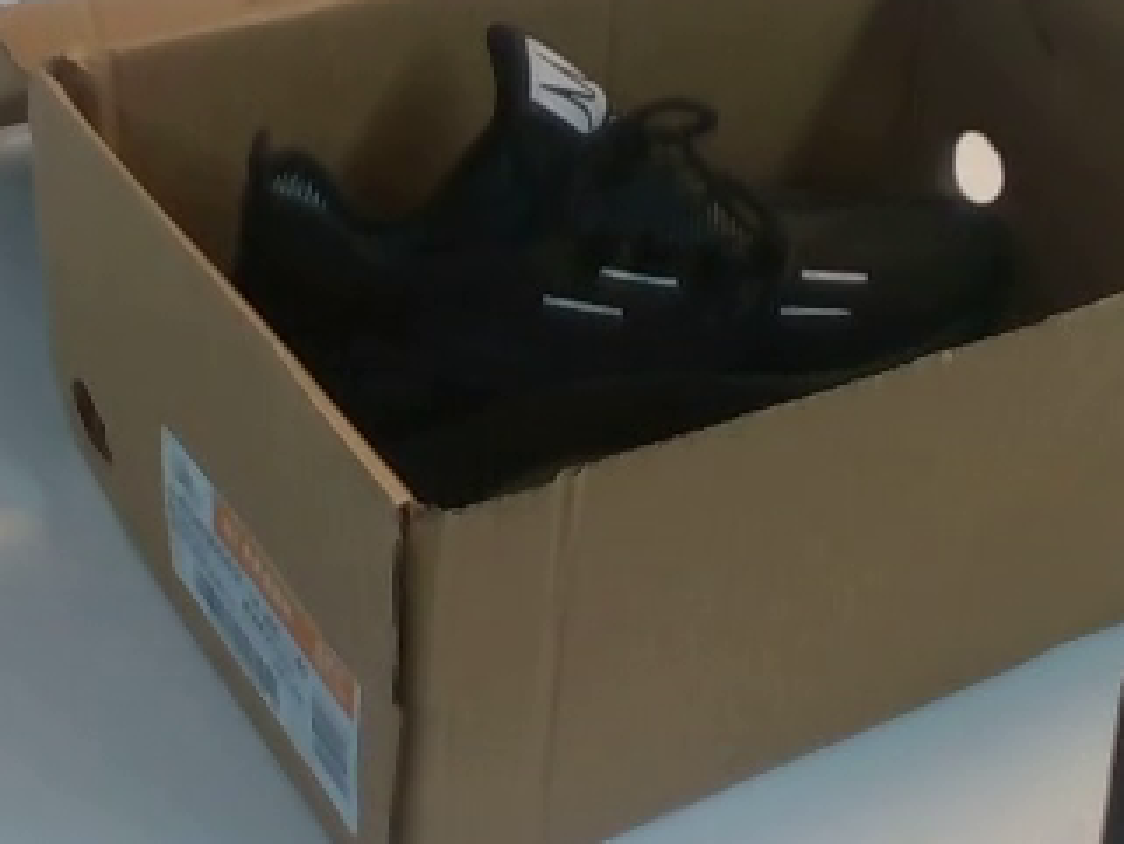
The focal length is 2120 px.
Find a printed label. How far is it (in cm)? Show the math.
Location: (565, 92)
Endpoints: (529, 66), (602, 120)
Apparent size = √((602 - 529)² + (120 - 66)²) = 91 px
Real size ≈ 2.7 cm
Distance = focal length · real size / apparent size = 2120 · 2.7 / 91 = 62.9 cm
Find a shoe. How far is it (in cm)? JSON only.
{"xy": [597, 295], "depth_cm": 59.2}
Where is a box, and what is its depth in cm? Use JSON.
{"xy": [502, 681], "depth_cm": 46.1}
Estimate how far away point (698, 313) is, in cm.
60.7
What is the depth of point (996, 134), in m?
0.698
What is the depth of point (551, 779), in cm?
49.1
